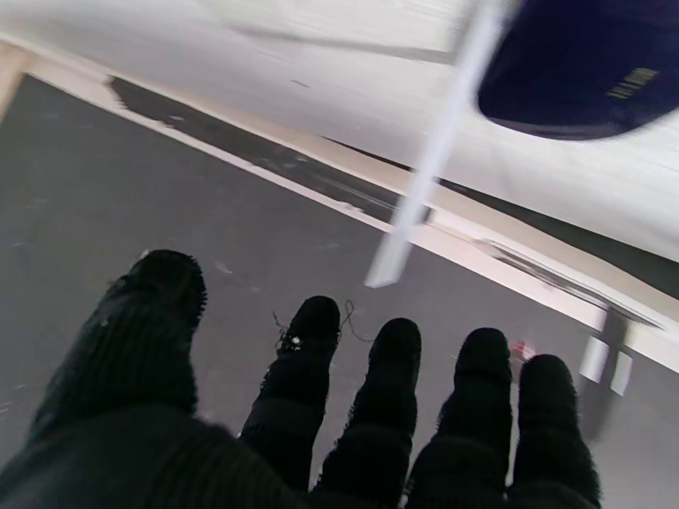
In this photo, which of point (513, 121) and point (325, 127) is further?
point (325, 127)

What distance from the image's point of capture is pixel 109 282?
1.933 ft

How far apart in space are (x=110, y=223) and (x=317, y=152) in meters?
0.350

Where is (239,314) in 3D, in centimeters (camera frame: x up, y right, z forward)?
(-8.7, -14.5, 55.4)

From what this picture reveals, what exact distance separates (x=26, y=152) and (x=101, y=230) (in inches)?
8.66

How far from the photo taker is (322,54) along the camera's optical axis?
373 millimetres

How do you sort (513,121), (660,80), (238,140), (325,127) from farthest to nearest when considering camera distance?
1. (238,140)
2. (325,127)
3. (513,121)
4. (660,80)

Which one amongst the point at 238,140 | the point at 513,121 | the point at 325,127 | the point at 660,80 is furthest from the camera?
the point at 238,140

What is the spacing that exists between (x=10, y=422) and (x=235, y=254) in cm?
42.5

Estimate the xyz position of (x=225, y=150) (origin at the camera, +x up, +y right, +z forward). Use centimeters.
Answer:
(16.6, -18.2, 61.3)

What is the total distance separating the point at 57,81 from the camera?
0.683 meters

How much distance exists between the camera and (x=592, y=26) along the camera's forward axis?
8.60 inches

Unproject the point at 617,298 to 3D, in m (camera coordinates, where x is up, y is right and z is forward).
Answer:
(-0.062, 0.386, 0.540)

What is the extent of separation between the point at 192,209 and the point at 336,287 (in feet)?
0.846

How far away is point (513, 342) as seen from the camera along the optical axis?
529 millimetres

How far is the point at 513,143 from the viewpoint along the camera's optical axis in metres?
0.392

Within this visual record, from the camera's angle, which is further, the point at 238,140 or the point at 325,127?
the point at 238,140

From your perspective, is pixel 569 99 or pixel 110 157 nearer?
pixel 569 99

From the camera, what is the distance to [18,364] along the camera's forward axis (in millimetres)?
580

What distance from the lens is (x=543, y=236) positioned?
54.7 cm

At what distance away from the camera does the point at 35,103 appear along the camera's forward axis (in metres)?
0.676

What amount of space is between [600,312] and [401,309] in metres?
0.279

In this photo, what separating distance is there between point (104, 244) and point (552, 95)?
626 mm
